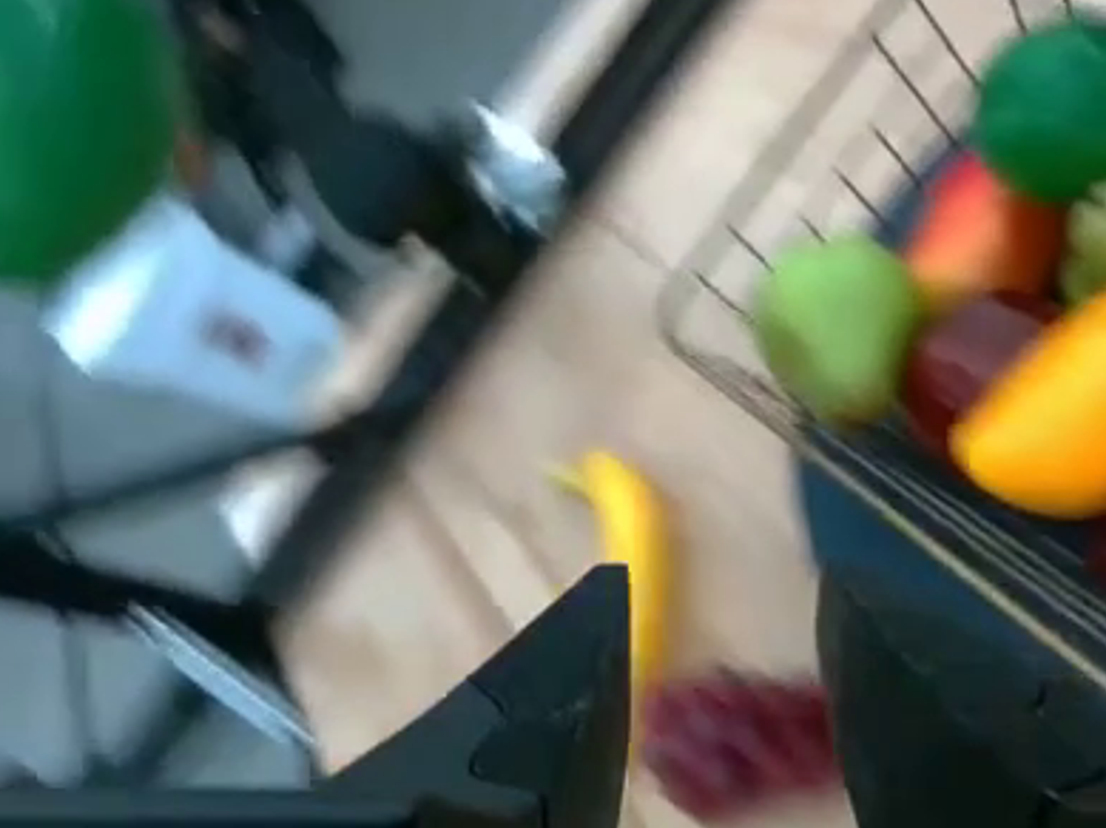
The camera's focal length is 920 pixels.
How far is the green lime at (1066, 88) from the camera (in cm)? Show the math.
Real size ≈ 6.1 cm
Edges: (1048, 26), (1095, 184)
Apparent size = sqrt((1095 - 1048)^2 + (184 - 26)^2) = 165 px
Depth = focal length * real size / apparent size = 920 * 6.1 / 165 = 34.0 cm
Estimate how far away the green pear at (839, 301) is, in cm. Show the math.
Real size ≈ 7.5 cm
Edges: (805, 401), (862, 237)
Apparent size = sqrt((862 - 805)^2 + (401 - 237)^2) = 174 px
Depth = focal length * real size / apparent size = 920 * 7.5 / 174 = 39.7 cm
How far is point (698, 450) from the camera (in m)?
0.535
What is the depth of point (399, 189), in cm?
61.2
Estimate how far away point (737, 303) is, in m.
0.558
